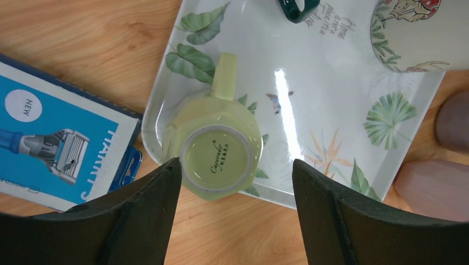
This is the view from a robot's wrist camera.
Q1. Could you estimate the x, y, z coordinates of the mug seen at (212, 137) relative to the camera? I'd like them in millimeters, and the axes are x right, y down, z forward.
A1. [-16, 2, 148]

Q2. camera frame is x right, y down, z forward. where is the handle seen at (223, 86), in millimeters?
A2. [-11, -36, 181]

